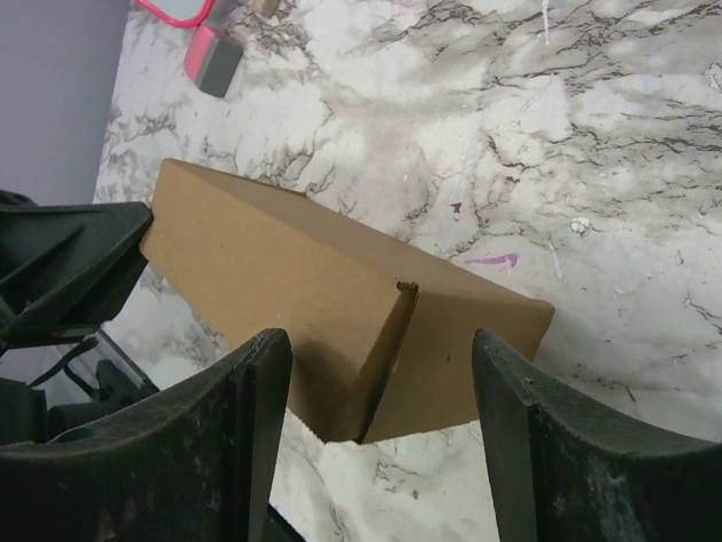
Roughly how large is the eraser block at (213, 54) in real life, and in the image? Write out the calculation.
Physical span ~ 4.3 cm
Edge pixels: (199, 88), (222, 35)
Span in pixels = sqrt((222 - 199)**2 + (88 - 35)**2) = 58 px
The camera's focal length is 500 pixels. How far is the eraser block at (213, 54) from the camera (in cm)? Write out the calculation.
Depth = focal length * physical span / span in pixels = 500 * 4.3 / 58 = 37.1 cm
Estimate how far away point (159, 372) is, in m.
0.433
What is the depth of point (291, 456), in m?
0.307
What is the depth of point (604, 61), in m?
0.199
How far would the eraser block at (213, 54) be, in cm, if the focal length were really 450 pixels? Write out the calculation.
Depth = focal length * physical span / span in pixels = 450 * 4.3 / 58 = 33.4 cm
